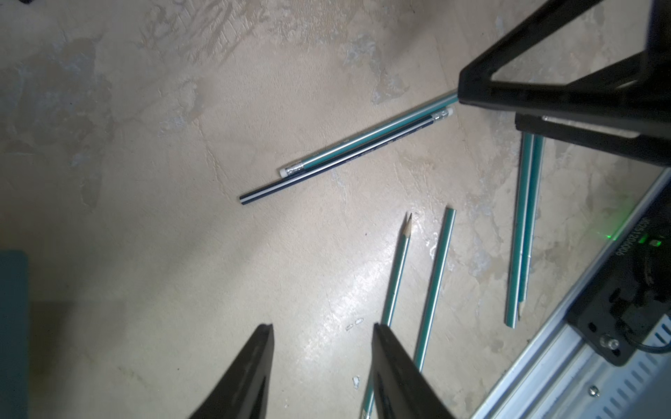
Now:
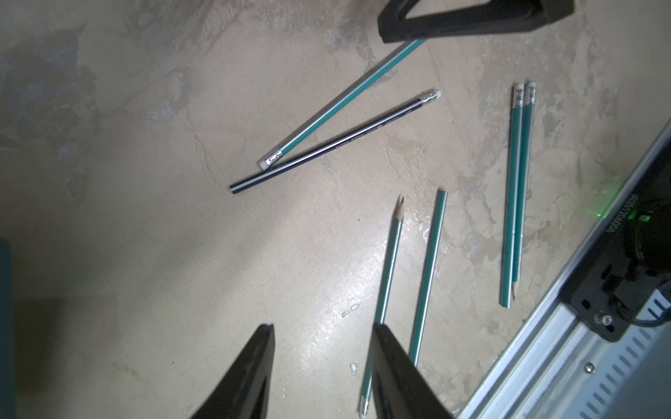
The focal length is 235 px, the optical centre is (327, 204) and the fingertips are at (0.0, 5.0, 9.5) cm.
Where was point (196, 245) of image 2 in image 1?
[204, 254]
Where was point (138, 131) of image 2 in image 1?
[151, 140]
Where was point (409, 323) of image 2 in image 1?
[413, 339]
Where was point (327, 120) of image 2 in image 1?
[338, 134]
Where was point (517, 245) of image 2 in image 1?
[525, 266]
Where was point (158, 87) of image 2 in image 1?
[172, 97]
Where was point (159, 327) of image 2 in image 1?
[165, 334]
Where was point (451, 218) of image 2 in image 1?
[459, 235]
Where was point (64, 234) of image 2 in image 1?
[76, 240]
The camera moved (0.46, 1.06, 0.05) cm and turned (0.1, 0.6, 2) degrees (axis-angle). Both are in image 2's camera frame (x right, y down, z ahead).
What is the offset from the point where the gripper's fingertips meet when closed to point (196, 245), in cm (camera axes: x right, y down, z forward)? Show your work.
In image 1: (204, 254)
Lens distortion: small
Corrected for the turn = (204, 254) rotated by (-0.1, -0.6, -2) degrees = (203, 259)
Parallax in y = 259 − 245 = 14 px
Pixels from centre = 259 − 204 = 55 px
Depth = (focal length × move down − pixels from centre × move ahead) ÷ parallax = (235 × 1.06 − 55 × 0.05) ÷ 14 = (249.1 − 2.75) ÷ 14 = 246.35 ÷ 14 = 17.6 cm
Right of the camera ≈ -9.8 cm
Down from the camera ≈ 2.8 cm
From the fingertips = (right, down, depth) − fingertips = (-9.8, 2.8, 17.6) − (0.0, 5.0, 9.5) = (-9.8, -2.2, 8.1) cm
Between the fingers? no
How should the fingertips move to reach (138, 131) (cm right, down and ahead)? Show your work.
In image 1: (151, 140)
Lens distortion: small
Corrected for the turn = (151, 140) rotated by (-0.1, -0.6, -2) degrees = (145, 146)
Parallax in y = 146 − 131 = 15 px
Pixels from centre = 146 − 204 = -58 px
Depth = (focal length × move down − pixels from centre × move ahead) ÷ parallax = (235 × 1.06 − (-58) × 0.05) ÷ 15 = (249.1 − (-2.9)) ÷ 15 = 252 ÷ 15 = 16.8 cm
Right of the camera ≈ -13.5 cm
Down from the camera ≈ -4.9 cm
From the fingertips = (right, down, depth) − fingertips = (-13.5, -4.9, 16.8) − (0.0, 5.0, 9.5) = (-13.5, -9.9, 7.3) cm
Between the fingers? no
